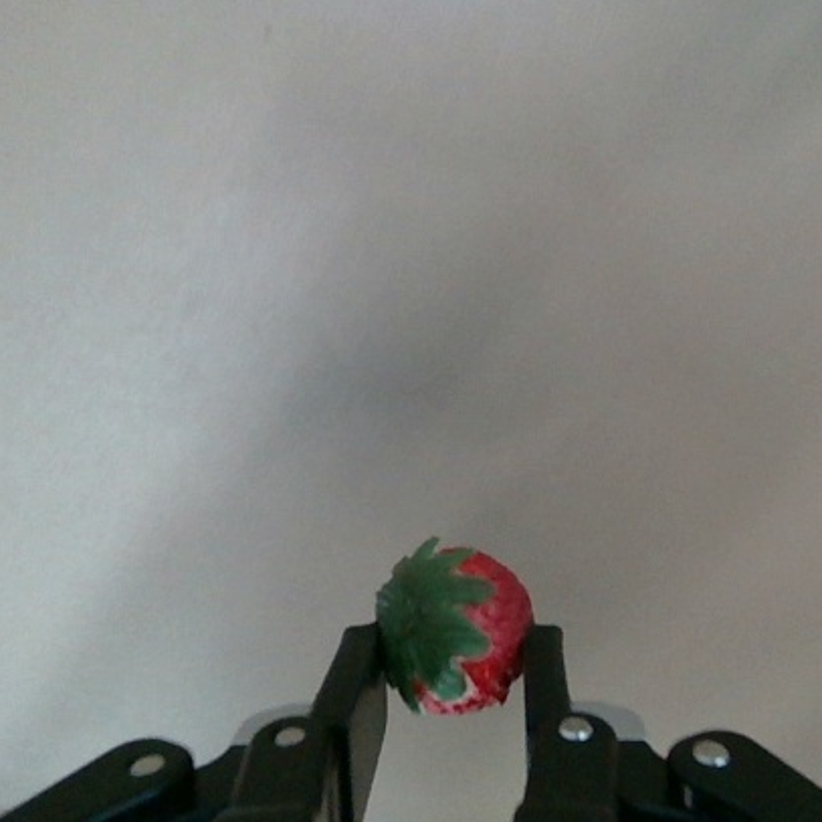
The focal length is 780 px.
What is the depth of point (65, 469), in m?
0.345
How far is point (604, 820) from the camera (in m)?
0.089
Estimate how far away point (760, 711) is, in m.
0.415
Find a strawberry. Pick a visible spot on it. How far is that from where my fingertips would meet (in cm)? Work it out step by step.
Where the fingertips would meet: at (452, 665), depth ≈ 16.4 cm
Strawberry: at (455, 614), depth ≈ 15.3 cm
Ahead = object depth - fingertip depth = 15.3 - 16.4 = -1.1 cm
Right of the fingertips ≈ 0.1 cm
Down from the fingertips ≈ -1.4 cm
Straight-line distance = √(ahead² + right² + down²) = √((-1.1)² + 0.1² + (-1.4)²) = 1.8 cm
